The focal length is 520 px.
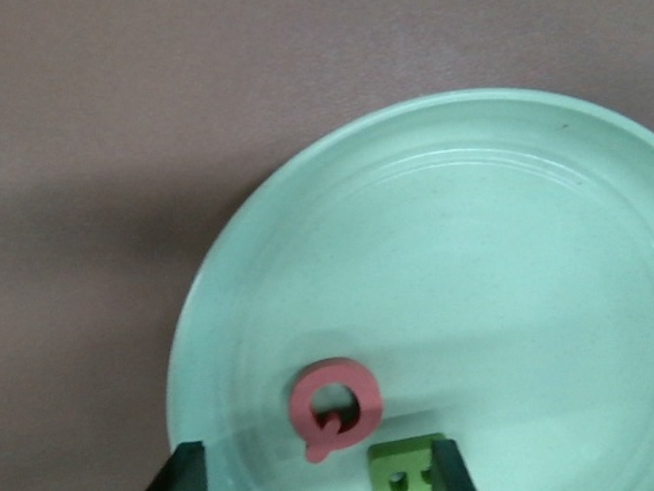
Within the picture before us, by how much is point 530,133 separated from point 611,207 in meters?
0.041

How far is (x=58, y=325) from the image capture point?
0.584ft

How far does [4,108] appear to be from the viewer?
16.7 cm

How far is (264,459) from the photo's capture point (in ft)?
0.597

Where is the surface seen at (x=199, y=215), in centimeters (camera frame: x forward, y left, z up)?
(17.5, 4.2, 1.0)

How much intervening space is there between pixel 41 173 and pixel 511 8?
0.523 ft

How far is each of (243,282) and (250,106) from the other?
0.056 m

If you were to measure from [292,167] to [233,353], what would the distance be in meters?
0.066

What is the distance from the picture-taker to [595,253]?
17.9 centimetres

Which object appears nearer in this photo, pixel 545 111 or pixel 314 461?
pixel 545 111

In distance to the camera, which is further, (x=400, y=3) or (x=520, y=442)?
(x=520, y=442)

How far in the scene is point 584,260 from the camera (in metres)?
0.179

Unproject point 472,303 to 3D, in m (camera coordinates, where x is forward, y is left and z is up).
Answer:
(0.181, -0.051, -0.020)

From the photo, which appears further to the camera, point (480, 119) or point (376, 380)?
point (376, 380)

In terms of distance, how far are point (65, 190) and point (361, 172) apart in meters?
0.095

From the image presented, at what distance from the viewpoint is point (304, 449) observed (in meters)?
0.185

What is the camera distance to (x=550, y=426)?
189 mm

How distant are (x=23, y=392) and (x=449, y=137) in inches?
6.57

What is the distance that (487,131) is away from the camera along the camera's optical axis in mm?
164

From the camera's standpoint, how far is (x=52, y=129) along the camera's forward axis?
16.8 centimetres

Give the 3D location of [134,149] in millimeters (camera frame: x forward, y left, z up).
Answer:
(170, 61, 30)
